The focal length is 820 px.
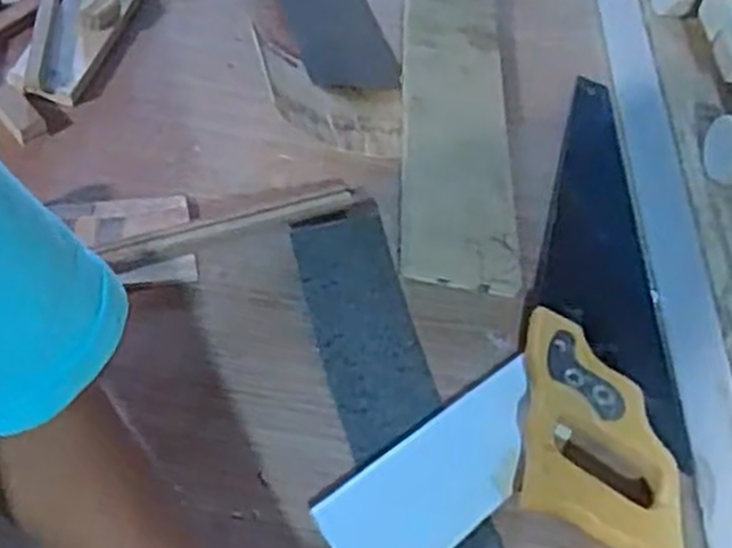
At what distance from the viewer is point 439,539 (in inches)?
20.40

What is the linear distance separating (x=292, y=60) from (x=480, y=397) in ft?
1.027

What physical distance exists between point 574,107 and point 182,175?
1.193ft

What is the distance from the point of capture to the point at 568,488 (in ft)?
1.754

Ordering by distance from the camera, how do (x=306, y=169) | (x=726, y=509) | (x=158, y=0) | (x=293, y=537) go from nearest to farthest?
(x=293, y=537)
(x=726, y=509)
(x=306, y=169)
(x=158, y=0)

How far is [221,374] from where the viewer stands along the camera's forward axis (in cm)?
55.5

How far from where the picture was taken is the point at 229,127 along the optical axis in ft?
2.220

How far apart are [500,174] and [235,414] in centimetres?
29.5

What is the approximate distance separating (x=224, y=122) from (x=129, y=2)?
0.158m

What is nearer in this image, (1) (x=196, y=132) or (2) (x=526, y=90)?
(1) (x=196, y=132)

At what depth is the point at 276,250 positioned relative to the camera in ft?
1.982

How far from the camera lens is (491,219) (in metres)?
0.658

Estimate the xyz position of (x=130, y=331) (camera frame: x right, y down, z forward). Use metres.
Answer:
(-0.163, 0.040, 0.559)

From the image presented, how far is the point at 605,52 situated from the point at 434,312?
344mm

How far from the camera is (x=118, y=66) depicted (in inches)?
27.09

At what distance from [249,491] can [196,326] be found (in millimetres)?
117

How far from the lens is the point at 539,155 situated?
73.8 centimetres

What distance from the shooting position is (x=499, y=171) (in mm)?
688

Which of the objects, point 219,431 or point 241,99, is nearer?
point 219,431

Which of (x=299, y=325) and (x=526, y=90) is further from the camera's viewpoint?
(x=526, y=90)

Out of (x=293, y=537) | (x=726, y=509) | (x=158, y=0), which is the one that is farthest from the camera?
(x=158, y=0)

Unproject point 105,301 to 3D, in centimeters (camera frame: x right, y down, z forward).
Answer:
(-10.0, 1.1, 30.9)

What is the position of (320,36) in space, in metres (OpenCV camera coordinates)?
(-0.047, -0.250, 0.847)
